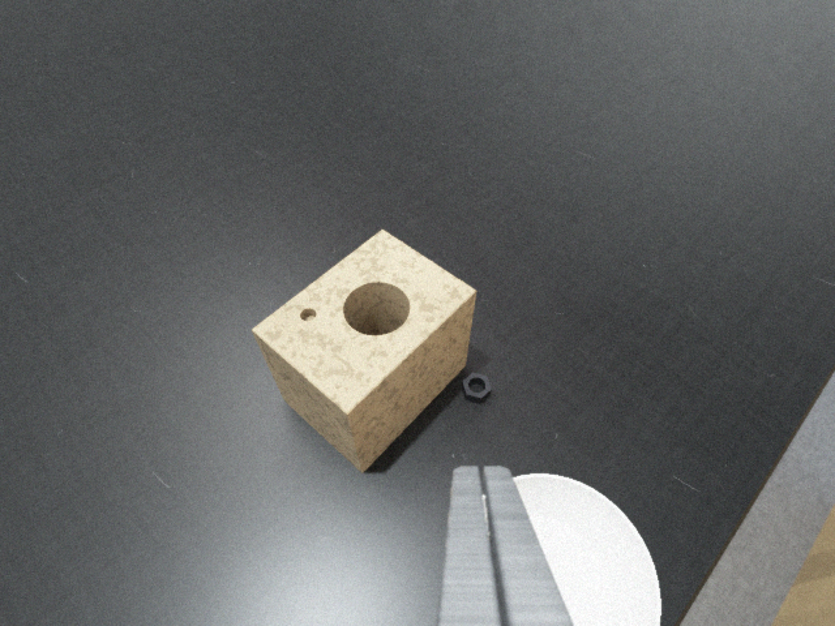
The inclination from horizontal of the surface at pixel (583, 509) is 59°.
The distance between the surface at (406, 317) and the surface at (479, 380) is 6cm.
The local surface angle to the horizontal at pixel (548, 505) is 54°.
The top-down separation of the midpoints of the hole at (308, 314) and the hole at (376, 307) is 3cm.
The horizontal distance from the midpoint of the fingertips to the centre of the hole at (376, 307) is 9cm.
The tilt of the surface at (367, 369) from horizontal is 0°.
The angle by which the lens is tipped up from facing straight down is 36°.
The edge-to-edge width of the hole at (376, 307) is 3cm.
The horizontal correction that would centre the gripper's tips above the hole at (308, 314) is 10cm.
